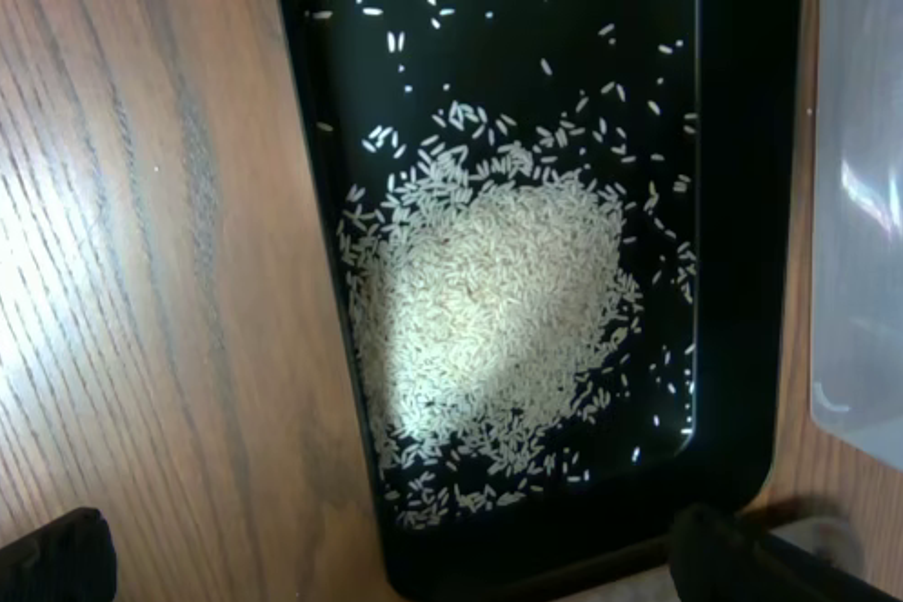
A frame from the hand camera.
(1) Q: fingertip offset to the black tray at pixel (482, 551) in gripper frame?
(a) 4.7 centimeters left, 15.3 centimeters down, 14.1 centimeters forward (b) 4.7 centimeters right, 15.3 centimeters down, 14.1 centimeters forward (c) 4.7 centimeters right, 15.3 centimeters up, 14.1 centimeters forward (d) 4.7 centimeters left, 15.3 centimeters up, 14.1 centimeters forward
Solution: (b)
